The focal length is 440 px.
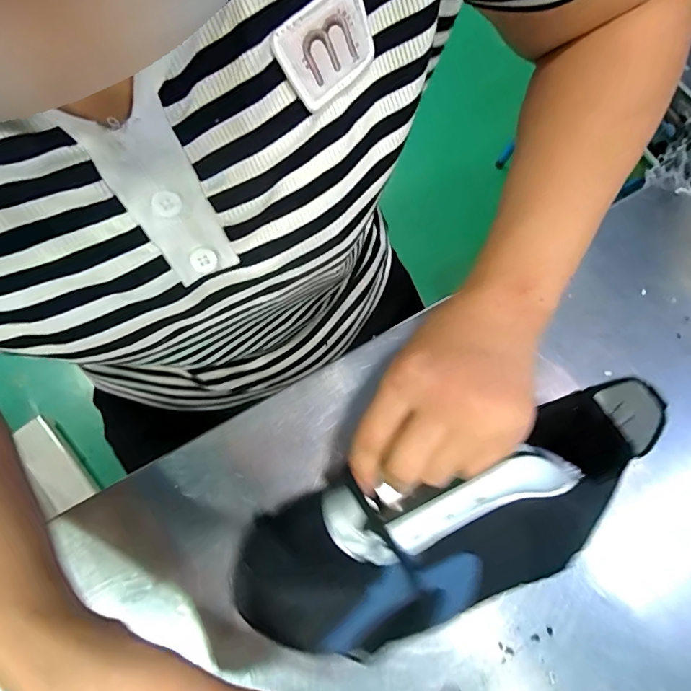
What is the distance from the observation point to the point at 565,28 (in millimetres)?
266

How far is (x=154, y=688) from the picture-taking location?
18.7cm

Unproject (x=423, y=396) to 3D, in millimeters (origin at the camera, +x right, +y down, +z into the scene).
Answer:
(40, 26, 227)

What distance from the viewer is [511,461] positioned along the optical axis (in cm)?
22.5

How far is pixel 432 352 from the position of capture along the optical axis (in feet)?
0.772

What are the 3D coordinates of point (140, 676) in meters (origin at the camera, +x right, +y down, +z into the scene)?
(-0.087, 0.141, 0.188)

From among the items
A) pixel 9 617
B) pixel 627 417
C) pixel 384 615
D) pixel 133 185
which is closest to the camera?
pixel 133 185

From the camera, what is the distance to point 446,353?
235 millimetres

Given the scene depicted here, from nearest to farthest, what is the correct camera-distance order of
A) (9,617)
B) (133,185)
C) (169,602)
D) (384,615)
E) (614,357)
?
(133,185)
(9,617)
(384,615)
(169,602)
(614,357)

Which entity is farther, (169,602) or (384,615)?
(169,602)

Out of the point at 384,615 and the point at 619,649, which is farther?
the point at 619,649

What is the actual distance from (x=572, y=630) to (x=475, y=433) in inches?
7.68

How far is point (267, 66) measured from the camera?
0.165m

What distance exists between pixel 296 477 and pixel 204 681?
0.639 feet

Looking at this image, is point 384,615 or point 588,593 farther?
point 588,593

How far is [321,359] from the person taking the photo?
1.396 ft

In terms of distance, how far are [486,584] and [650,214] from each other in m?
0.372

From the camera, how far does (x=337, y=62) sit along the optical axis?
17.5 cm

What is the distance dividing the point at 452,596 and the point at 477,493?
6.5 cm

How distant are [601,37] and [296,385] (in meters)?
0.336

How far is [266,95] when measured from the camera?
0.558ft

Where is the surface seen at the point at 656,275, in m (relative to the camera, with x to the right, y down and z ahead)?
(0.279, -0.063, 0.395)

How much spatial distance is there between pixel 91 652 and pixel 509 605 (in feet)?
0.837
